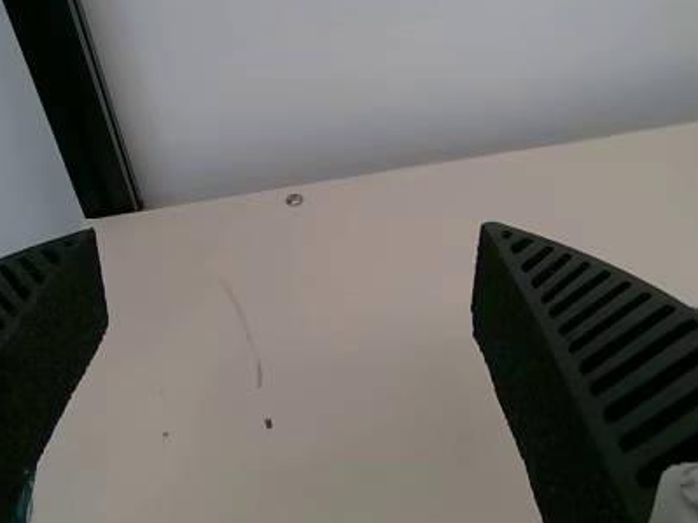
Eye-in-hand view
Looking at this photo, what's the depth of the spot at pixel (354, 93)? 55.8 centimetres
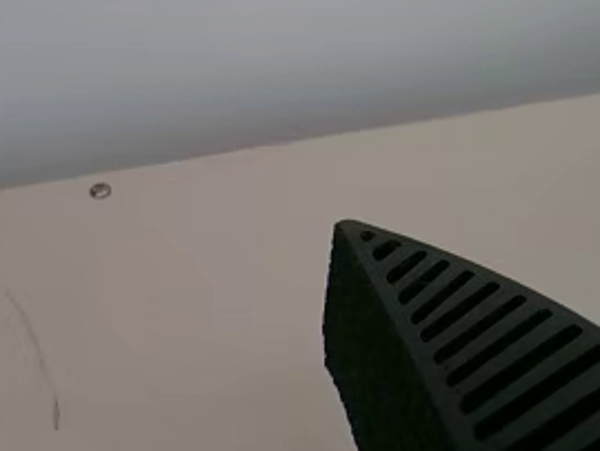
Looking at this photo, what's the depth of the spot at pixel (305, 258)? 48.8 centimetres
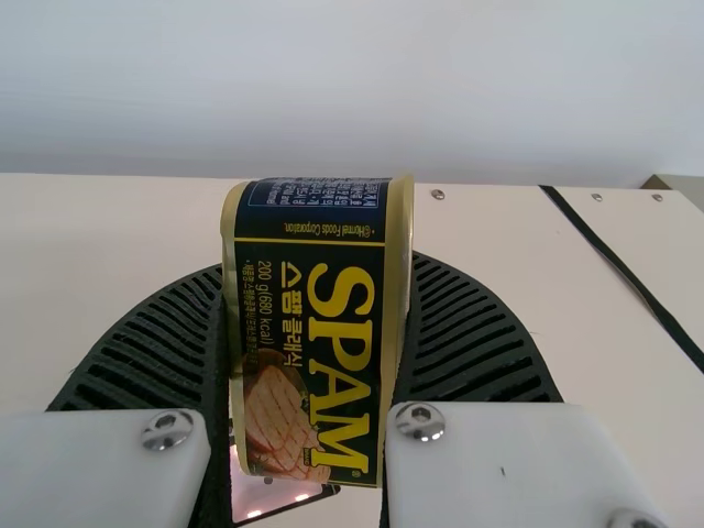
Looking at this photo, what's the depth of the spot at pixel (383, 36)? 35.3 centimetres
